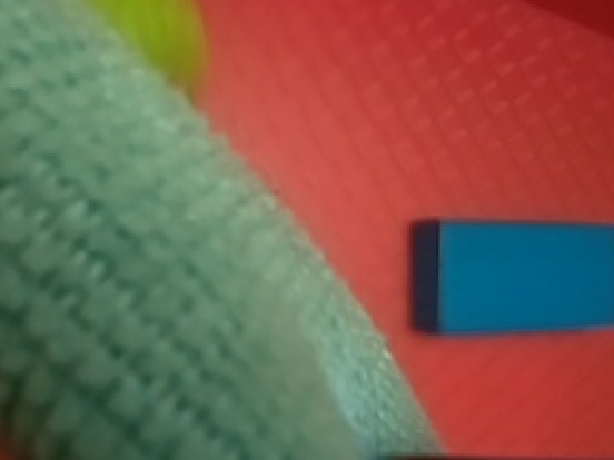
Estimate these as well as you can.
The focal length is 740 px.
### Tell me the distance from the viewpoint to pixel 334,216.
21.4 cm from the camera.

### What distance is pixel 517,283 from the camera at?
Estimated at 22.8 cm.

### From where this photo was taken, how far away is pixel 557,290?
23.4 cm, roughly.

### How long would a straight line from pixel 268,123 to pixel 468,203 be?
Estimated: 6.9 cm.

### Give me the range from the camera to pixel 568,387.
Pixel 568,387 sits about 24.6 cm away.

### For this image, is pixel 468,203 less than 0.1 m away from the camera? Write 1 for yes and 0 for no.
0

